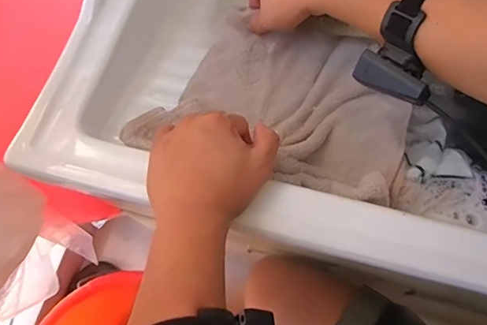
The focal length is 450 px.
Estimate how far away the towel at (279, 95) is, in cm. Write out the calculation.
Opposite edges: (122, 127), (397, 191)
Real size: about 31.6 cm
Size in the image = sqrt((397 - 122)^2 + (191 - 127)^2) = 282 px
Distance = focal length * real size / size in the image = 450 * 31.6 / 282 = 50.4 cm
